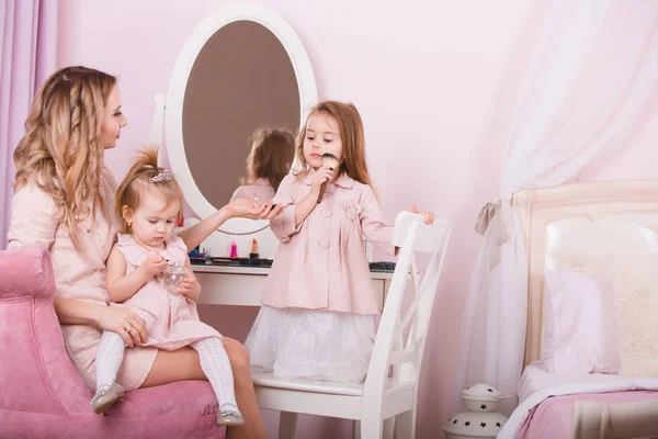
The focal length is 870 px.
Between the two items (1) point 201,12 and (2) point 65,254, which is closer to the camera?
(2) point 65,254

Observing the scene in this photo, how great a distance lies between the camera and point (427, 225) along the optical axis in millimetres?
2545

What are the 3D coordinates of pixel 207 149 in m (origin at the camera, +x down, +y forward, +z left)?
(-0.28, 3.45, 0.48)

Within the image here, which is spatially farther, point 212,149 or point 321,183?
point 212,149

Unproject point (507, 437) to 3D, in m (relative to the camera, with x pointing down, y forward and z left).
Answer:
(0.63, 2.51, -0.52)

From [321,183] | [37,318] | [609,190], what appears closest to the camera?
[37,318]

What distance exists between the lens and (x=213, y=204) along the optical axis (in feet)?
11.3

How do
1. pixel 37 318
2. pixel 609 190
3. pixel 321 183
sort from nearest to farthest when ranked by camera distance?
pixel 37 318, pixel 321 183, pixel 609 190

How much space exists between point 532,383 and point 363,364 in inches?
24.1

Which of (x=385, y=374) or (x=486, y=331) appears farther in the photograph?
(x=486, y=331)

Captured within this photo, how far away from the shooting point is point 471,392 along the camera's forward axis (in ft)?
9.68

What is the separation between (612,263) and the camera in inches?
113

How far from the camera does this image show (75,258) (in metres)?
2.28

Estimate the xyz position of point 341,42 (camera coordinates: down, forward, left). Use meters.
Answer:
(-0.73, 3.59, -0.05)

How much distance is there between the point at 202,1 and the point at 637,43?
176cm

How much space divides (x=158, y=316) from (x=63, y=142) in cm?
53

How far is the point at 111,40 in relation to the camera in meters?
3.72

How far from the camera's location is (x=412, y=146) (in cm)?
354

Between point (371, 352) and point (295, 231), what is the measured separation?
1.43 feet

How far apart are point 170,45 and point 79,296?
5.55 ft

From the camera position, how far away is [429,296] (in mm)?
2791

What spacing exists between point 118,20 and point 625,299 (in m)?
2.35

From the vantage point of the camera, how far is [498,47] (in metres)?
3.46
